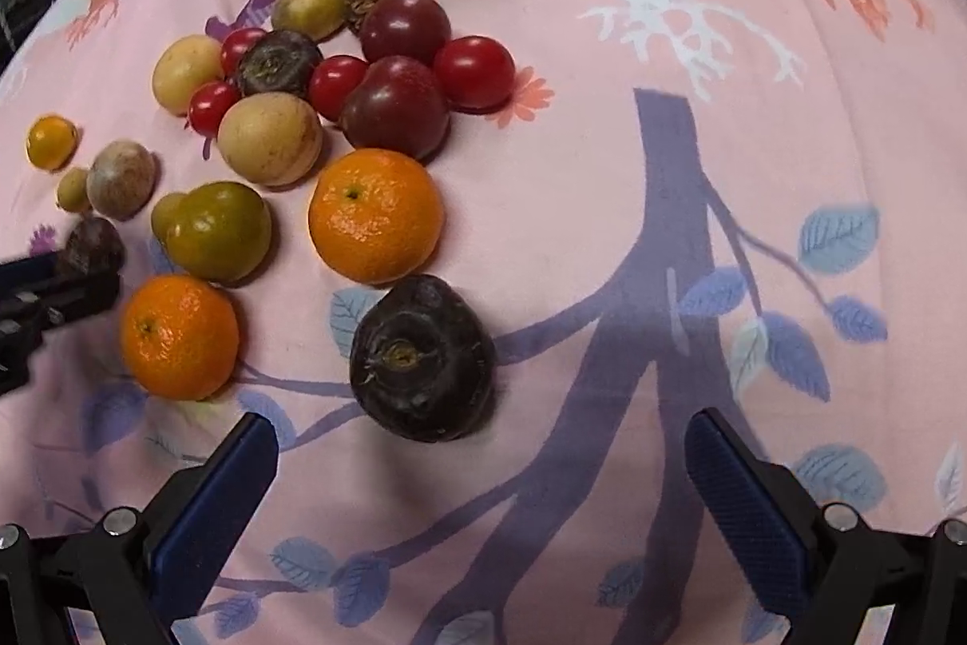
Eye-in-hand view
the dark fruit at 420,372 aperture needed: 0.047 meters
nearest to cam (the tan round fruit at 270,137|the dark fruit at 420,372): the dark fruit
